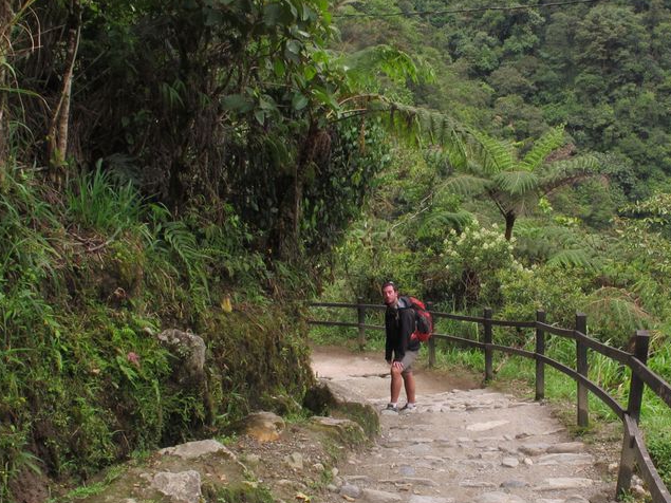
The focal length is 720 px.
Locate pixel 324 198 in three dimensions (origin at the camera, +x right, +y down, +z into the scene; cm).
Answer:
(-10, -54, 743)

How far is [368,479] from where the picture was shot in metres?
4.92

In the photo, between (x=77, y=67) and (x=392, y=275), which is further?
(x=392, y=275)

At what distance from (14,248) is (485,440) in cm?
430

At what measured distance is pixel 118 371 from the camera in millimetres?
3952

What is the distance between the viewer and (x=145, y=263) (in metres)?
4.48

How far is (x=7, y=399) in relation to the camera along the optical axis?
10.5 feet

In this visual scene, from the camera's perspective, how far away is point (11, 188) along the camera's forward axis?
3.80m

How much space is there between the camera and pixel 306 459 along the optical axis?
15.5 ft

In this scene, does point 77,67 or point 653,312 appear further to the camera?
point 653,312

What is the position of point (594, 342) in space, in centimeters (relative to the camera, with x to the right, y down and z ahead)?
(216, 76, 579)

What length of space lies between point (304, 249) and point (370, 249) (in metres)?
8.62

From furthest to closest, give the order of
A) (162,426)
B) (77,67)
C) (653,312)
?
(653,312), (77,67), (162,426)

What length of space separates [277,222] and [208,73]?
167cm

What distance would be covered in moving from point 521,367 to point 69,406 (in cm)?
860

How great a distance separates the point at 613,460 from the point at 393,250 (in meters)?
11.7

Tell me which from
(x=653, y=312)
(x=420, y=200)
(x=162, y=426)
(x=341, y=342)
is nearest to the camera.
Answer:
(x=162, y=426)

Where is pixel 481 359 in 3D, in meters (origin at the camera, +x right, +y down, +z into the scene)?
(2.51, 1.86, 12.12)

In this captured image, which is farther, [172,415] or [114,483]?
[172,415]

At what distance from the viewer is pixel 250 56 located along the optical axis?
551 centimetres

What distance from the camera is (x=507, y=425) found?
7.02 m

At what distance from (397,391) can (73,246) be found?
465 cm

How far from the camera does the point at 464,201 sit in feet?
56.8
